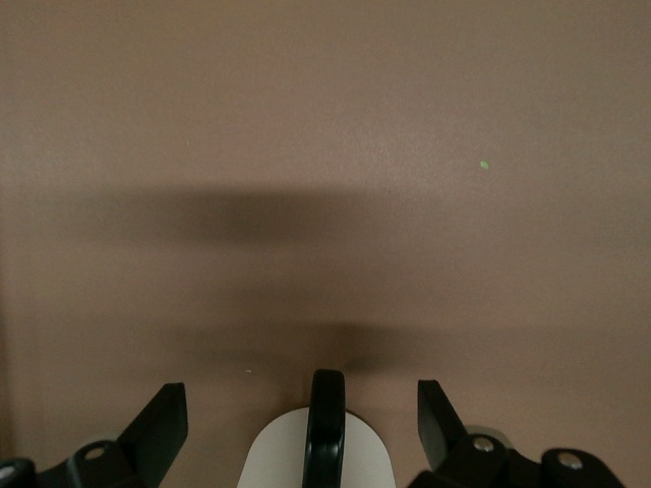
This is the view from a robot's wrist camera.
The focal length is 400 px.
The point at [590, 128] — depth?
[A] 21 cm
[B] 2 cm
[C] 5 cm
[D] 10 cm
[A]
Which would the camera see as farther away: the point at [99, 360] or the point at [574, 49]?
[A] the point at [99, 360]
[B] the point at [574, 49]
[A]
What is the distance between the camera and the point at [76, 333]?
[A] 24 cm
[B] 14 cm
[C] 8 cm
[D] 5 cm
[A]
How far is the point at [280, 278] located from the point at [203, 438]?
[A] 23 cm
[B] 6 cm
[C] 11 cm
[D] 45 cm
[C]
